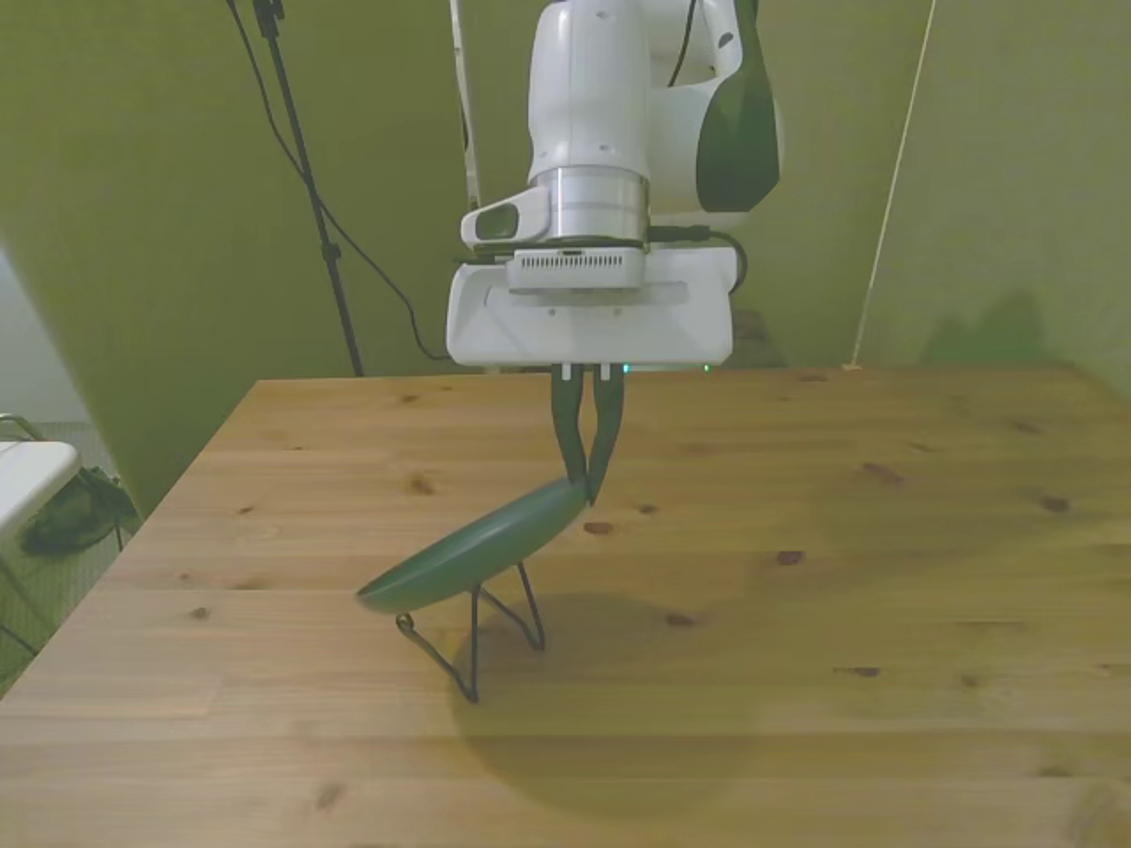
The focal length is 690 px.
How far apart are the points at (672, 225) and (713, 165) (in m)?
0.072
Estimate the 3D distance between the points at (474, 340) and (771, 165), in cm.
25.5
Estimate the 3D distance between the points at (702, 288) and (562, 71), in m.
0.168
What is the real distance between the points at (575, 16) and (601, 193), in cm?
11.7
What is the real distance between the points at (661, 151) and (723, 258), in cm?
10.8
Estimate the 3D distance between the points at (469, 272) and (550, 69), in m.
0.143
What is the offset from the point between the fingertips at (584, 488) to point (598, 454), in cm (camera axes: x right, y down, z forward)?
0.9, -2.4, -1.3
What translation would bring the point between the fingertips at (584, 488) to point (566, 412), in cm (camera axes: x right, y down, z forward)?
-1.3, -5.4, -0.9
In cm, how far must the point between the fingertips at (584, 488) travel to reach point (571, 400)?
6.4
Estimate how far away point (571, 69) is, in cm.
44.5
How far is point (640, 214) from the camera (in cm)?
46.0
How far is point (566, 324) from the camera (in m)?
0.472
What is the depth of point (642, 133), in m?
0.468
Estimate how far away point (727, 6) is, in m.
0.577
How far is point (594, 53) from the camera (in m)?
0.443
